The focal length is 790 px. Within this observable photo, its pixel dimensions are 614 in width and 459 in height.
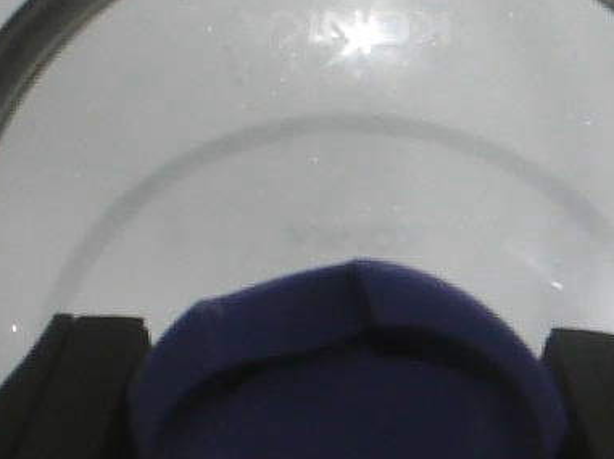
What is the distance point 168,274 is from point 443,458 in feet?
0.445

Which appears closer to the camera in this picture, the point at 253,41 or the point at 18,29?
the point at 18,29

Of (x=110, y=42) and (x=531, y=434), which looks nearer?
(x=531, y=434)

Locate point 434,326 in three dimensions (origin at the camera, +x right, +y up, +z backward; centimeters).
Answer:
(1.3, -1.0, -8.3)

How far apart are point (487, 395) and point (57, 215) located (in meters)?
0.153

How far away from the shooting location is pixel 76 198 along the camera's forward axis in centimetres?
21.0

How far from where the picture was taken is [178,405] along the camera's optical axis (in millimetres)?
85

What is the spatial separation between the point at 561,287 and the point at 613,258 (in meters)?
0.015

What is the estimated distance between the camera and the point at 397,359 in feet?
0.278

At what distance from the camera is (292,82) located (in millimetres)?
203

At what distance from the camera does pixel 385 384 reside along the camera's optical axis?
85mm

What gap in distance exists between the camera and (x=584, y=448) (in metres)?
0.087

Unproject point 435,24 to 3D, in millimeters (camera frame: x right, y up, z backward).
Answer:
(33, 52, -199)

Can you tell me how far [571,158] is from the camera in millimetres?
199

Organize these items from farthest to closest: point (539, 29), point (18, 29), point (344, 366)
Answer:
point (539, 29) > point (18, 29) > point (344, 366)

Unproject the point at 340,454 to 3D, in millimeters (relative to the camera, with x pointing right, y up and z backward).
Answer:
(4, -24, -85)

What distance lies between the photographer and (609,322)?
204 mm

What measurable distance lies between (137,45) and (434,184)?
0.084 m

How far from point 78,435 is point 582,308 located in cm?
15.1

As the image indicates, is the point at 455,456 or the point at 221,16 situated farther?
the point at 221,16

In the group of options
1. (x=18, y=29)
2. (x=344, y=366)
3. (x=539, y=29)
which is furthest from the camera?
(x=539, y=29)

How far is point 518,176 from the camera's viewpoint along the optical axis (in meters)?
0.201

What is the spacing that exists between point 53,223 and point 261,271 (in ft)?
0.183
